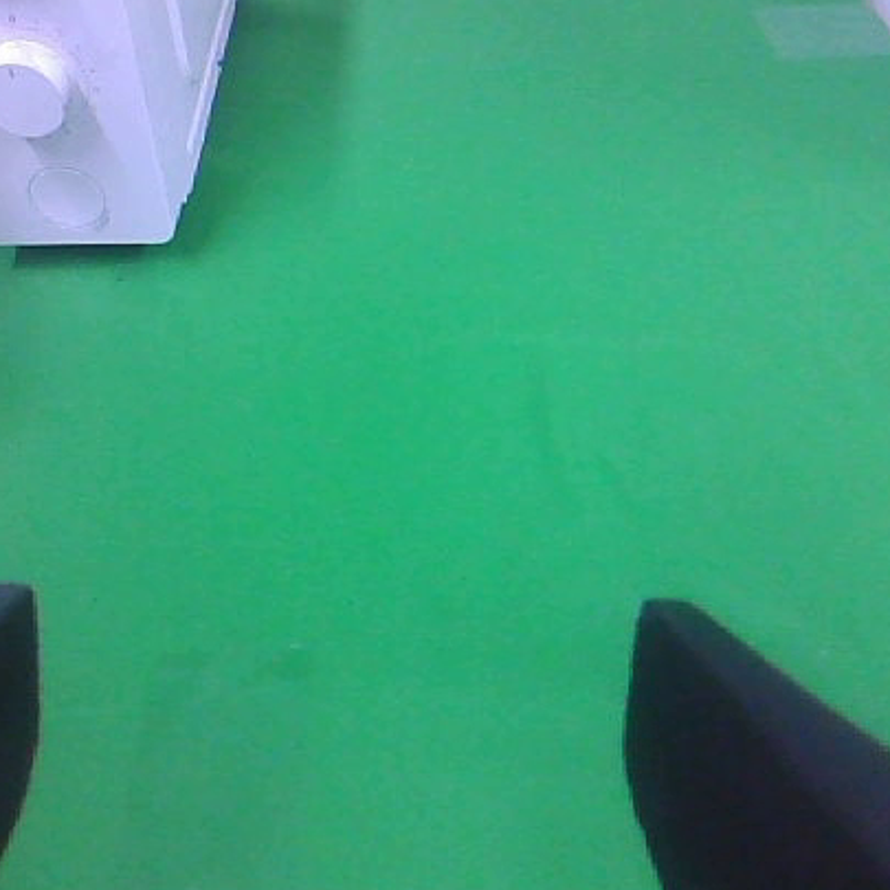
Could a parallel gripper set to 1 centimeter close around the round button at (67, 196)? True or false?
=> False
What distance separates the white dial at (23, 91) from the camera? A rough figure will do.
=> Roughly 45 centimeters.
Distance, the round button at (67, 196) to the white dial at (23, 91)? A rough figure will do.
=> ~7 centimeters
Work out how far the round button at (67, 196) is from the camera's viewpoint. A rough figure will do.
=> 51 centimeters or so.
